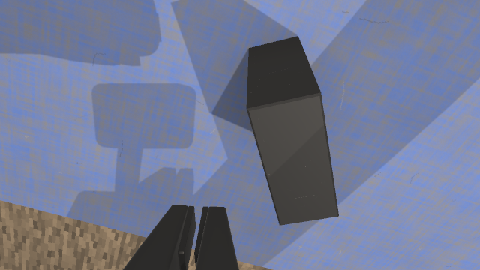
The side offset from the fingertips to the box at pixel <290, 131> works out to 3.4 cm to the right.
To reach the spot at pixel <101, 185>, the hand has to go left.
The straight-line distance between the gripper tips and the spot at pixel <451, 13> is 16.5 cm.
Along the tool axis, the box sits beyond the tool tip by 2.2 cm.
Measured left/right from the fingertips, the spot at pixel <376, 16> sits 8.4 cm to the right.
